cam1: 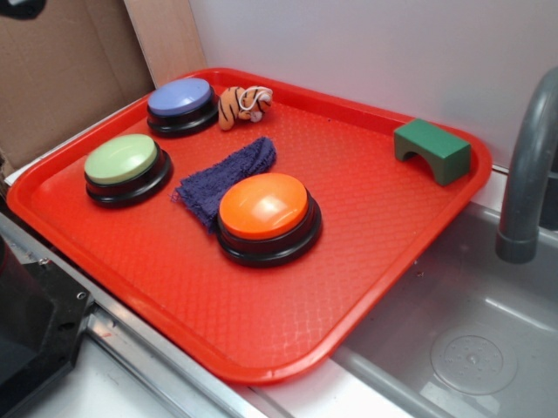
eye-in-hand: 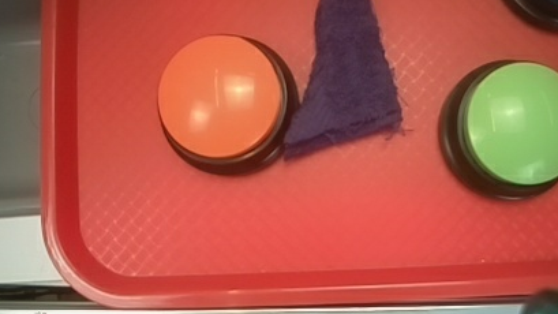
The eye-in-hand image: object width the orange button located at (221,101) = 3.1 inches
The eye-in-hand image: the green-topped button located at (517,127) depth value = 10.3 inches
